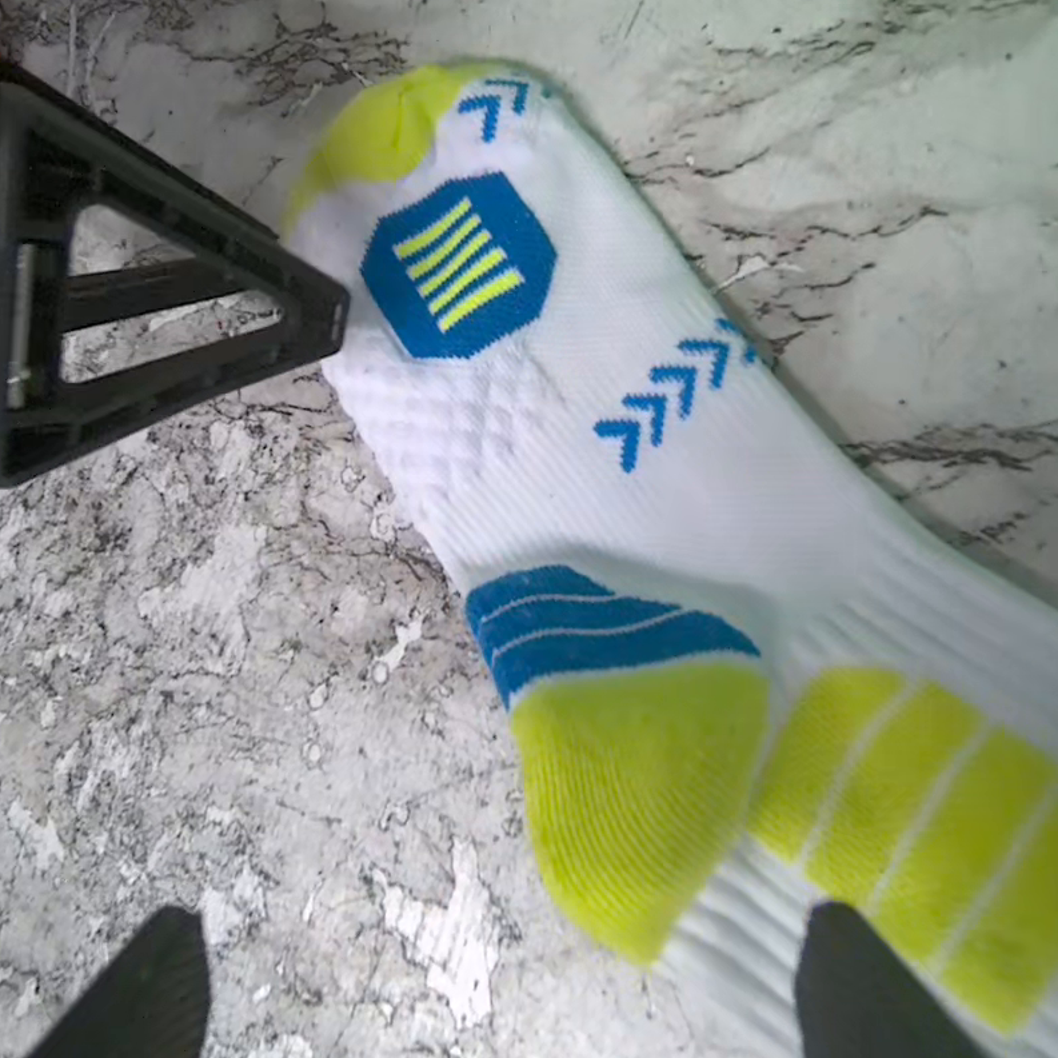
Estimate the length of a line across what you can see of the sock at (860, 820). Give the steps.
Actual span: about 9.4 cm
Edge pixels: (714, 998), (1040, 603)
Span in pixels = sqrt((1040 - 714)^2 + (998 - 603)^2) = 512 px
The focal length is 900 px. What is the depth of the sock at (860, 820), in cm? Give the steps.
Distance from the camera = focal length * actual span / span in pixels = 900 * 9.4 / 512 = 16.5 cm
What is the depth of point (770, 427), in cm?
19.9
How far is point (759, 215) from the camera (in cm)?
21.2
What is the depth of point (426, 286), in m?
0.235
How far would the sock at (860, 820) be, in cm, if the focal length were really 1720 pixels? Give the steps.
Distance from the camera = focal length * actual span / span in pixels = 1720 * 9.4 / 512 = 31.6 cm
